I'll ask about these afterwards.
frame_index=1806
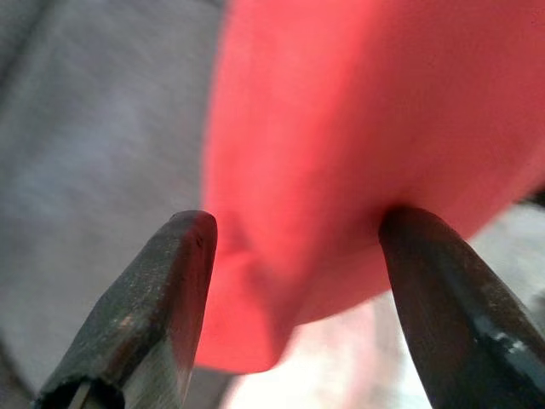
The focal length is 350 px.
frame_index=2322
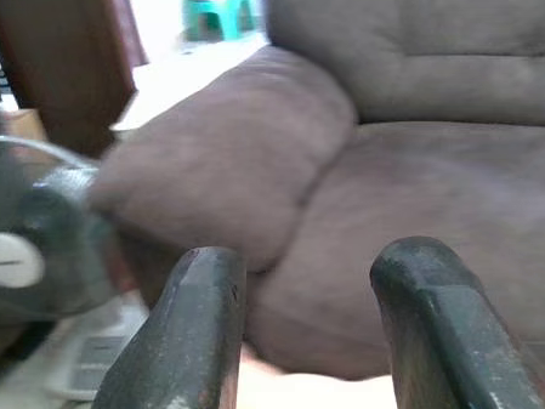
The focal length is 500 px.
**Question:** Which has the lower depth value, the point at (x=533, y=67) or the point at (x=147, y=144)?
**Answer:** The point at (x=147, y=144)

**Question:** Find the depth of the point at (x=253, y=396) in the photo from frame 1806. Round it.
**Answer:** Around 15 inches

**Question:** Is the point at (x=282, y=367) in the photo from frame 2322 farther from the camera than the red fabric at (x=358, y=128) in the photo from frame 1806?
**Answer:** Yes

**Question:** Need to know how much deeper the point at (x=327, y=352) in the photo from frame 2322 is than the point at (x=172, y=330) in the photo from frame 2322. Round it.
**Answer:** Around 22 inches

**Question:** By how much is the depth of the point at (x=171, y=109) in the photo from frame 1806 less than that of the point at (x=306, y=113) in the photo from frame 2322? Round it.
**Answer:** 19 inches

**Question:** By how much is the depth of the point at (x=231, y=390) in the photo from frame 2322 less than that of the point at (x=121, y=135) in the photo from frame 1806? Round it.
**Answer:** 11 inches

